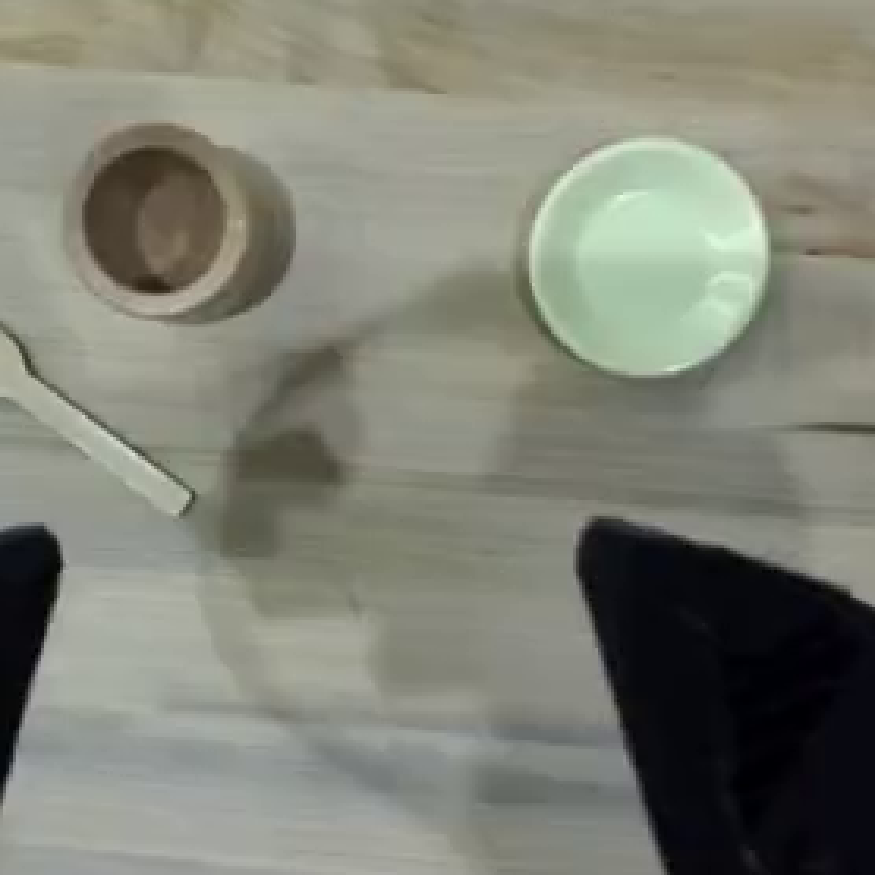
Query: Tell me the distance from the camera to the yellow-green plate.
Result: 39.3 cm
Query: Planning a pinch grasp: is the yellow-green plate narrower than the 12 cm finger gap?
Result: yes
